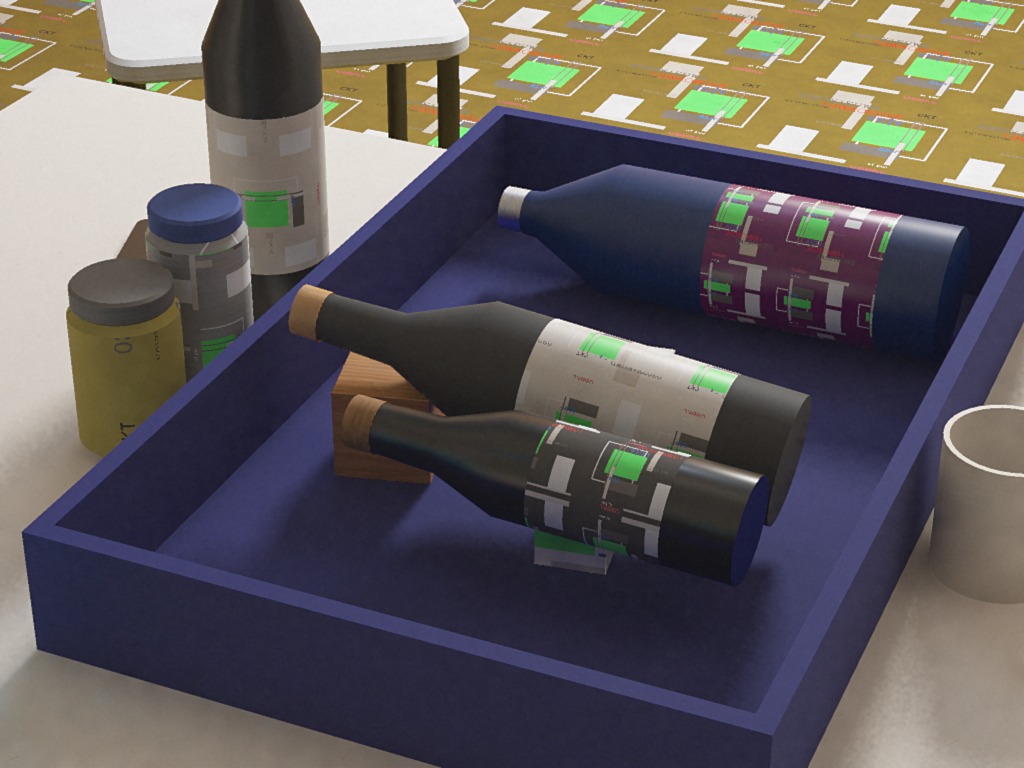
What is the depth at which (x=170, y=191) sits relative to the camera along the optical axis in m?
1.33

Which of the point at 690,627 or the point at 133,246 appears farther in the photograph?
the point at 133,246

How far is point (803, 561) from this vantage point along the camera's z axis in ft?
4.03

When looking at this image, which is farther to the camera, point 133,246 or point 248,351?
point 133,246

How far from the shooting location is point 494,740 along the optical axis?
41.56 inches

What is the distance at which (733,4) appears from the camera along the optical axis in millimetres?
4039

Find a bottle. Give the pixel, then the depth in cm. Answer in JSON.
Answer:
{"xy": [571, 379], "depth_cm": 120.9}

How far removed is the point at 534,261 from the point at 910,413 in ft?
1.01

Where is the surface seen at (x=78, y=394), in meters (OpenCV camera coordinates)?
(-0.257, 0.006, 1.304)

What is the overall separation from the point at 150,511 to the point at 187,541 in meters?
0.03

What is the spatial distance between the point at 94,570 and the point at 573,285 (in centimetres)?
49.8

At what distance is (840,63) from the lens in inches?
149.44

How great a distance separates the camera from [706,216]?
142.3cm

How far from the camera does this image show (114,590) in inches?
43.85

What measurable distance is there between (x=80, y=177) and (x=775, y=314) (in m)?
0.56

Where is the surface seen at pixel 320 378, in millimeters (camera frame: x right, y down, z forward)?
(-121, -3, 1387)

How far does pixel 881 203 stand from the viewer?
58.90 inches

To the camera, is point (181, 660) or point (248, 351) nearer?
point (181, 660)
